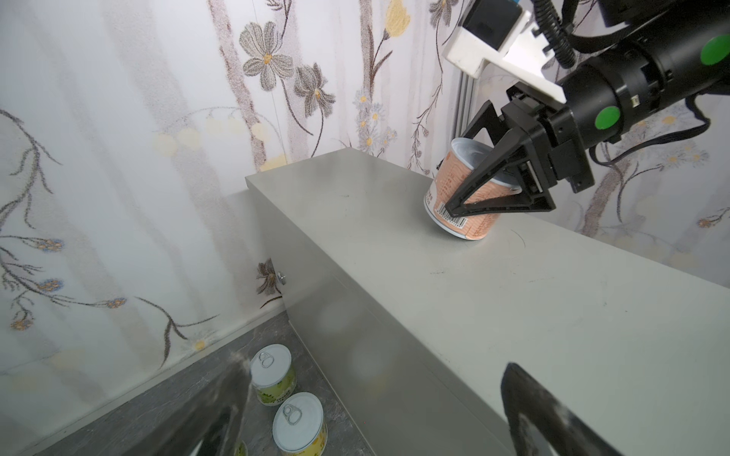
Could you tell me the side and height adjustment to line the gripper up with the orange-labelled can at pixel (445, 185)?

To face the orange-labelled can at pixel (445, 185) head-on, the hand should translate 2.8 inches right and 0.5 inches up.

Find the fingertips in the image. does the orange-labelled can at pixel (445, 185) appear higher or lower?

The orange-labelled can at pixel (445, 185) is higher in the image.

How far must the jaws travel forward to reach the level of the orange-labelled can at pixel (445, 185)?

The remaining forward travel before the fingers are even with the orange-labelled can at pixel (445, 185) is 6.6 inches.

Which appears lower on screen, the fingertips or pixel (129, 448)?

Pixel (129, 448) is lower in the 2D image.

